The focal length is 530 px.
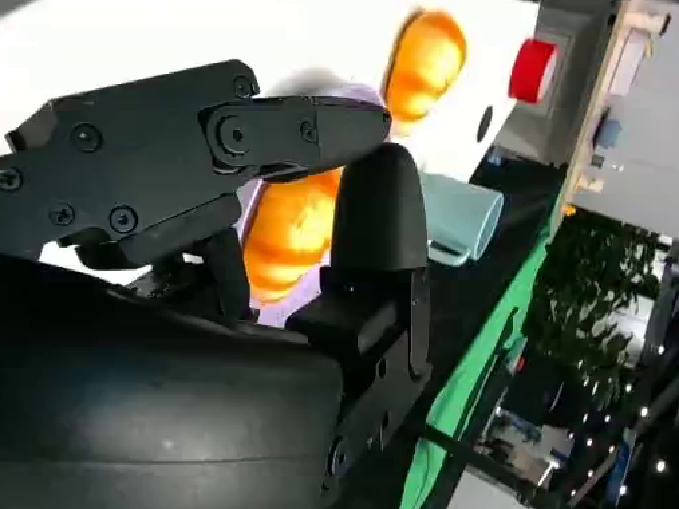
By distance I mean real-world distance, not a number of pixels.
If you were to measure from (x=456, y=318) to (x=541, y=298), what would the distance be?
10.443 ft

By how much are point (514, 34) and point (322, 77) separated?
0.478 metres

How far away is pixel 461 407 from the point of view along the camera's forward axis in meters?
1.039

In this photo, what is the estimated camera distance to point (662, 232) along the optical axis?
2.350 metres

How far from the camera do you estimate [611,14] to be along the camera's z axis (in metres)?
1.603

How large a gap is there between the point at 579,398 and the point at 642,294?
1496mm

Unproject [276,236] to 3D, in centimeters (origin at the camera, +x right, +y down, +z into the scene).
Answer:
(-3.8, -1.1, 32.2)

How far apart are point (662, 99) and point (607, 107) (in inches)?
7.84

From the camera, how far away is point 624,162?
7.272ft

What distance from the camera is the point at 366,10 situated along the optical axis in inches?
14.08

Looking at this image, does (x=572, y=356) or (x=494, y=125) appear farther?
(x=572, y=356)

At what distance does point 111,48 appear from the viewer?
8.81 inches

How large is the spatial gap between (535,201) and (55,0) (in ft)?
3.631

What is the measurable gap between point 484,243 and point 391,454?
18.48 inches

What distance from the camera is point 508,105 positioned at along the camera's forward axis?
2.719ft

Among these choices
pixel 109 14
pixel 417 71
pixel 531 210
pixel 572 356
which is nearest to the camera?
pixel 109 14

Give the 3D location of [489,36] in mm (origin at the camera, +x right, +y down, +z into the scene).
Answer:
(179, -260, 614)

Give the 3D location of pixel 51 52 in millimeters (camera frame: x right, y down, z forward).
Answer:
(-113, -80, 206)

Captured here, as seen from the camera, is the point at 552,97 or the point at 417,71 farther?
the point at 552,97

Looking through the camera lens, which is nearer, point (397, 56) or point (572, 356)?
point (397, 56)

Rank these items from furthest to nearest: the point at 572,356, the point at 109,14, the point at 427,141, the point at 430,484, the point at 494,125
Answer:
1. the point at 572,356
2. the point at 430,484
3. the point at 494,125
4. the point at 427,141
5. the point at 109,14

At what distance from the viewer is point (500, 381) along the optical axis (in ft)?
4.787

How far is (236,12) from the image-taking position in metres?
0.267
